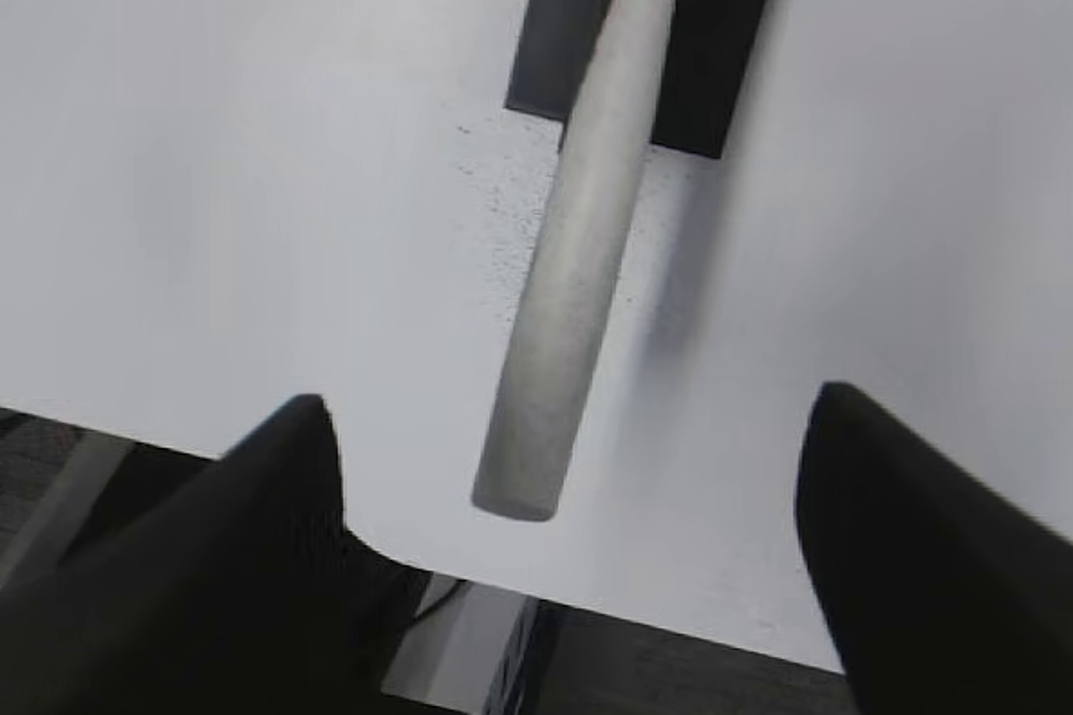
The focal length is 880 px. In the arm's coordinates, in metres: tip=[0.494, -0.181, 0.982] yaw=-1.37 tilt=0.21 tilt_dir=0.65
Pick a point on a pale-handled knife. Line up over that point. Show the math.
Pale-handled knife: at (573, 235)
Where the gripper would land: (594, 332)
Offset right in the picture ≈ -0.004 m
Offset up in the picture ≈ 0.019 m
Picture right, in the arm's axes = (cos(yaw), sin(yaw)) = (cos(-1.37), sin(-1.37)) = (0.199, -0.980)
Picture up, in the arm's axes = (-sin(yaw), cos(yaw)) = (0.980, 0.199)
Move = offset right * picture right + offset up * picture up = -0.004 * (0.199, -0.980) + 0.019 * (0.980, 0.199) = (0.018, 0.008) m
Goal = tip + move = (0.494, -0.181) + (0.018, 0.008) = (0.512, -0.173) m
Distance to move = sqrt(0.018^2 + 0.008^2) = 0.01970 m
Lined up before moving (within 0.02 m)? 0.01970 < 0.02, so yes
